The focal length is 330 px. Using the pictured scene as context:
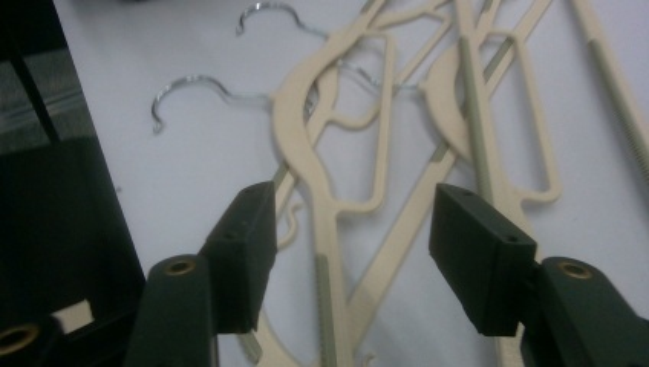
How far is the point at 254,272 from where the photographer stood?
2.94 inches

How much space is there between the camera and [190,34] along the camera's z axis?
26.5 cm

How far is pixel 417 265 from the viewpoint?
0.157 metres

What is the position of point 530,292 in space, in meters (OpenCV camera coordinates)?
(0.043, 0.023, 0.069)

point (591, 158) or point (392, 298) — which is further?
point (591, 158)

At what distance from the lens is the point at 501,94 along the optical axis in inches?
8.86

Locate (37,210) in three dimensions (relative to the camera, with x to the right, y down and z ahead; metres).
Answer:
(-0.211, 0.020, 0.243)

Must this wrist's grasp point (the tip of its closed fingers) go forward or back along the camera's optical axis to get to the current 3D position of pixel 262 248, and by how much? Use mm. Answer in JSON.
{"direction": "back", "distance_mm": 29}

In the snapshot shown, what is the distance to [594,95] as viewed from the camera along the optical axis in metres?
0.224

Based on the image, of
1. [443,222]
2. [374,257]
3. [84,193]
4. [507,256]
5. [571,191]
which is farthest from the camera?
[84,193]

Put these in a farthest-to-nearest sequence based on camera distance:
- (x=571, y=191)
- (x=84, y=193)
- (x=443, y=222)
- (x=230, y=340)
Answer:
(x=84, y=193)
(x=571, y=191)
(x=230, y=340)
(x=443, y=222)

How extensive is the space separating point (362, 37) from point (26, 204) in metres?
0.285

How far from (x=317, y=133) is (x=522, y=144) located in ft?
0.406

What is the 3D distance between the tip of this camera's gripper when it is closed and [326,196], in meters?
0.066

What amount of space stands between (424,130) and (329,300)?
119 mm

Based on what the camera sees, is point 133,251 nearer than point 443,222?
No

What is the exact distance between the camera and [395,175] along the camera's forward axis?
18.7cm

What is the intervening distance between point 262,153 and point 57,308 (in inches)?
6.39

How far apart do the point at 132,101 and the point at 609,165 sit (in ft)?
0.978

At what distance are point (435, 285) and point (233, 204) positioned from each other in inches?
4.21

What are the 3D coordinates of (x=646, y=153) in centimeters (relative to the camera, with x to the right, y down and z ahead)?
(18.7, -1.7, 19.1)

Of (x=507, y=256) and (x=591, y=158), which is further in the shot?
(x=591, y=158)

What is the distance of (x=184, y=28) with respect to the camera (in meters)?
0.271

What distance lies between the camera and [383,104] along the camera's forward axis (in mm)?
218

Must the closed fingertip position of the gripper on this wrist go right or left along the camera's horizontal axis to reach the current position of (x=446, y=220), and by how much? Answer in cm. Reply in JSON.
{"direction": "right", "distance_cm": 2.5}

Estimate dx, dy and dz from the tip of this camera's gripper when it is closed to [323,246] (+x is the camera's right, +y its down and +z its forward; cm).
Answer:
(-0.9, 2.4, 5.0)

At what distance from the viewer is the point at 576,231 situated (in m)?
0.167
